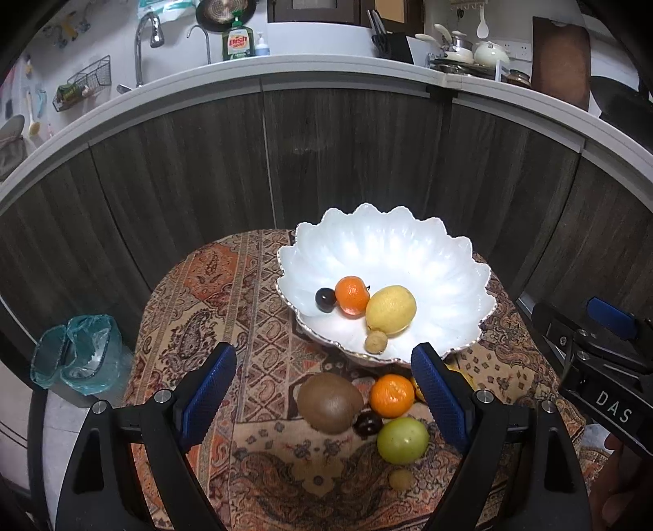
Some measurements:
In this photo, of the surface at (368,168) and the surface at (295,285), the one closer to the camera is the surface at (295,285).
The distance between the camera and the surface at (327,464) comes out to 192 millimeters.
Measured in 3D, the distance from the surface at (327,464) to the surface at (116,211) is 634 millimeters.
